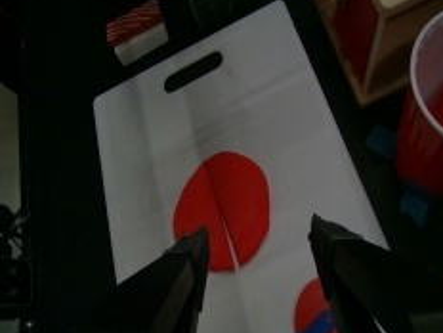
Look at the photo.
> In terms of depth, which comes first from the camera: the small red-and-white sushi roll at pixel (x=136, y=29) or the smaller red disc at pixel (x=321, y=310)?
smaller red disc
> So how long's the small red-and-white sushi roll at pixel (x=136, y=29), in millimeters?
80
